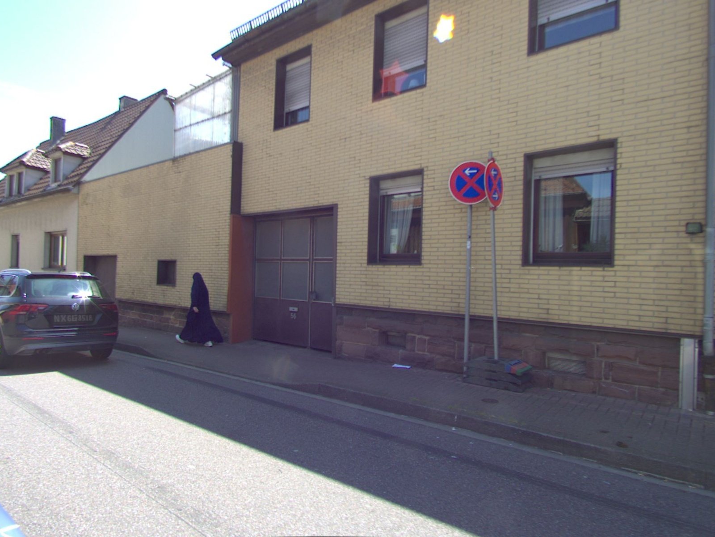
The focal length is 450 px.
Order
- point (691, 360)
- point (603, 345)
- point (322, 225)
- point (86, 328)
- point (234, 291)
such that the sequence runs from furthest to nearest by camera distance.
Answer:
point (234, 291) > point (322, 225) > point (86, 328) > point (603, 345) > point (691, 360)

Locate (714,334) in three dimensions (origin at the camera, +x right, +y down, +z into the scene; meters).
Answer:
(3.62, 0.65, 4.81)

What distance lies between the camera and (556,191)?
6440mm

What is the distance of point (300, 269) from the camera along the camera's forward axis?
917 centimetres

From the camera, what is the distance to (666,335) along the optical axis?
5093mm

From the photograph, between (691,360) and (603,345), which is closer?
(691,360)

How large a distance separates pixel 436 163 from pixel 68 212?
46.2ft

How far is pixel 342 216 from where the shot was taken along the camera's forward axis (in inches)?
313

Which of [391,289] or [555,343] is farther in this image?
[391,289]

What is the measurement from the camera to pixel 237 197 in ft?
31.8

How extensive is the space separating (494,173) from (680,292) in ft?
8.23

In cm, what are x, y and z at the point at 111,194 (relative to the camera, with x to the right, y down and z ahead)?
(-749, -218, 1310)

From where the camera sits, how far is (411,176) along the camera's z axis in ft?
24.1

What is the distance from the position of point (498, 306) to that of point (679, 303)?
1.94 m

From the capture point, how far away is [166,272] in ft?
38.0

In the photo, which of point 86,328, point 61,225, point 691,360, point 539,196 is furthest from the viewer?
point 61,225

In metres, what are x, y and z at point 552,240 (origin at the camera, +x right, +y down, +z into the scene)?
(2.71, -0.38, 6.44)

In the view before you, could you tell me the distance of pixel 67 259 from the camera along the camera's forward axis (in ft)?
49.3

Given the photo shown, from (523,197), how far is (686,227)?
1757 millimetres

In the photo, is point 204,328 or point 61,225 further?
point 61,225

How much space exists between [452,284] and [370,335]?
173 cm

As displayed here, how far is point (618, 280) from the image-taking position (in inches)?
213

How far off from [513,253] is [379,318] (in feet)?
7.81
